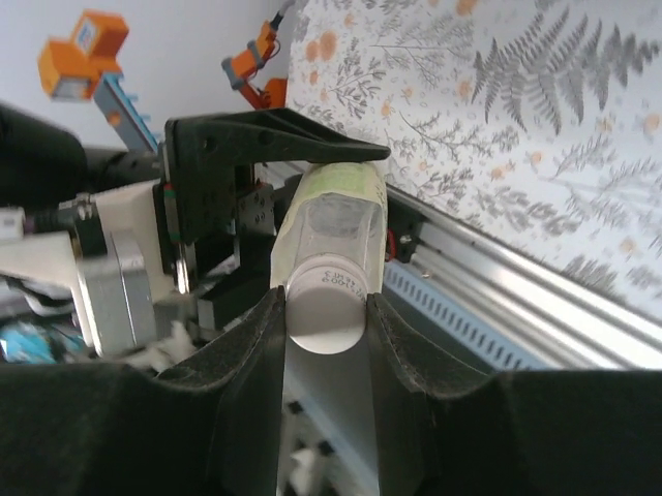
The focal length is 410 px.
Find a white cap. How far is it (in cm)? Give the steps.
Position in the image: (327, 286)
Edge pixels: (323, 354), (328, 255)
Apparent size = √((328 − 323)² + (354 − 255)²) = 99 px
Actual size ≈ 3.6 cm
Depth = focal length × actual size / apparent size = 410 × 3.6 / 99 = 14.9 cm
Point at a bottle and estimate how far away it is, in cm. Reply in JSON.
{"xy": [327, 255], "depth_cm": 15.4}
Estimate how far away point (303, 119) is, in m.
0.255
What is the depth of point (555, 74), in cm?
34.9
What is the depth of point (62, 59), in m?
0.550
